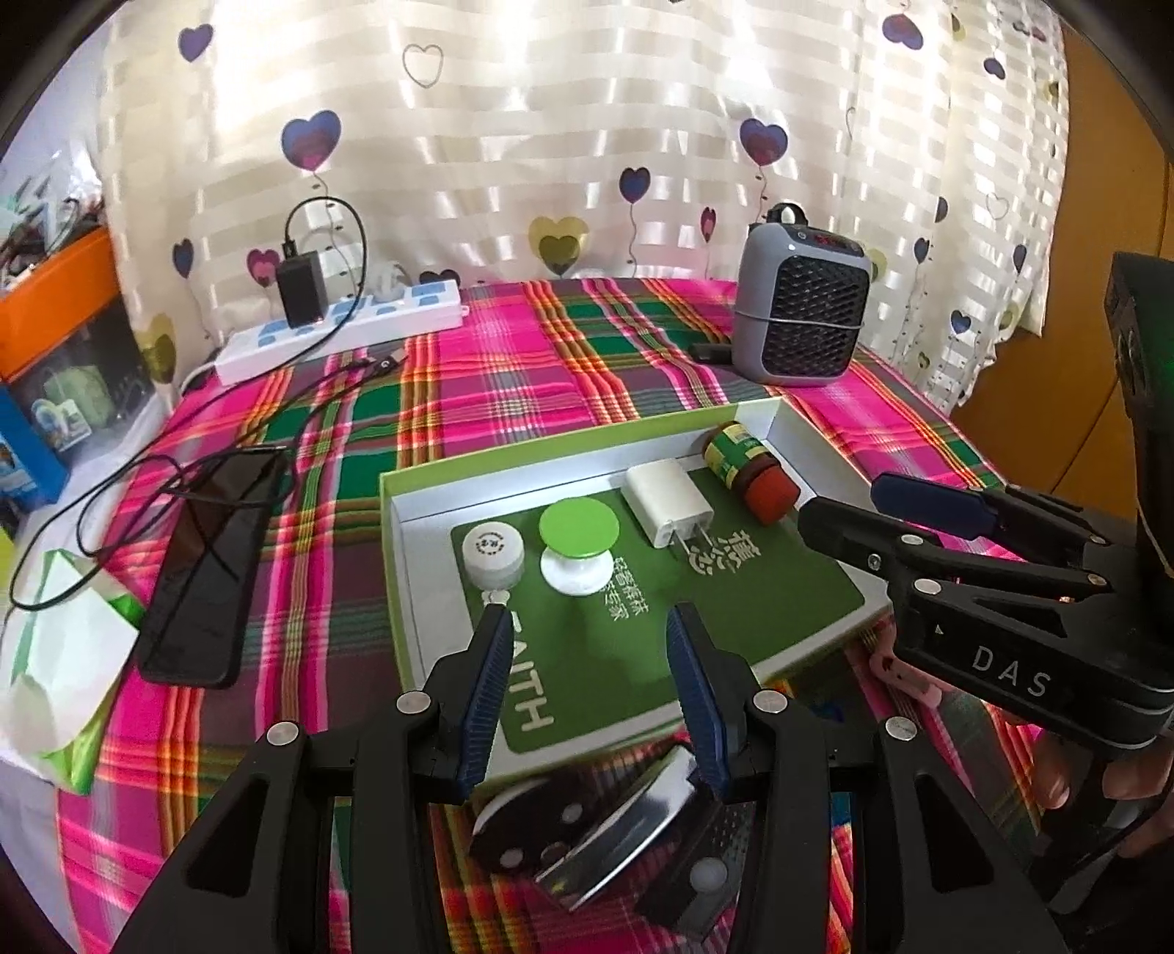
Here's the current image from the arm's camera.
Question: A crop window is centered on the white power strip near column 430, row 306. To re-center it on the grey heater, which way should it slide, right or left? Format: JSON
Answer: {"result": "right"}

Question: From the middle of the image, which direction, left or right, should a sideways sweep go so that it meets the grey heater on its way to the border? Format: JSON
Answer: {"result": "right"}

Question: Suppose the round green cap near column 580, row 528 exactly fills one box and the grey heater exactly fills another. Which box holds the grey heater, the bigger box or the smaller box? Format: JSON
Answer: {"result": "the bigger box"}

Question: Suppose a life-size photo of the grey heater is scaled to the real-world size of the round green cap near column 580, row 528. Does it get enlarged? Format: JSON
Answer: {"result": "no"}

Question: If a printer prints this photo starting from its top edge, which of the round green cap near column 580, row 528 or the grey heater gets printed first? Format: JSON
Answer: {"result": "the grey heater"}

Question: If someone viewed this photo upside down, would the round green cap near column 580, row 528 look lower than the grey heater to them? Format: JSON
Answer: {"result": "no"}

